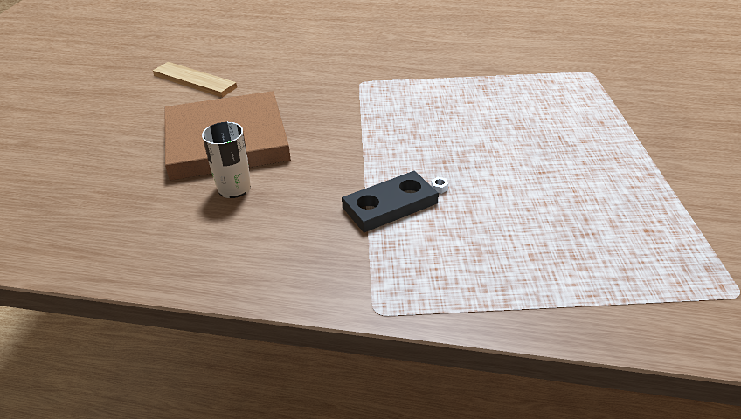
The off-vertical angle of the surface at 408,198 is 89 deg.
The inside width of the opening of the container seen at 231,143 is 0.038 meters.
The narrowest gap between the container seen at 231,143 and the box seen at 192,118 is 0.013 meters.
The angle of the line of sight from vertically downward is 50 deg.
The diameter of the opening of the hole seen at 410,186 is 0.022 meters.
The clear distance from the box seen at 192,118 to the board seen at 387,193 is 0.104 meters.
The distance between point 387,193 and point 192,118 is 0.266 meters.
